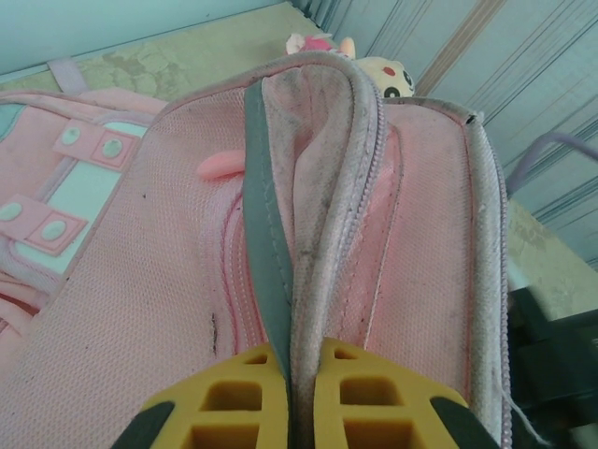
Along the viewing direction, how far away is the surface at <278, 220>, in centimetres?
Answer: 9.6 cm
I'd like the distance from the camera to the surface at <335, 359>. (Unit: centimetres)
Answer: 7.8 cm
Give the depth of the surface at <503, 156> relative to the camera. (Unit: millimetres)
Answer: 607 mm
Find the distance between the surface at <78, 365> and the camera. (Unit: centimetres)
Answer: 13.5 cm
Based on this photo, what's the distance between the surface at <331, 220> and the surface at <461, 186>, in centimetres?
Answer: 5.2 cm
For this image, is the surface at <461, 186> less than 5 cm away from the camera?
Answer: No
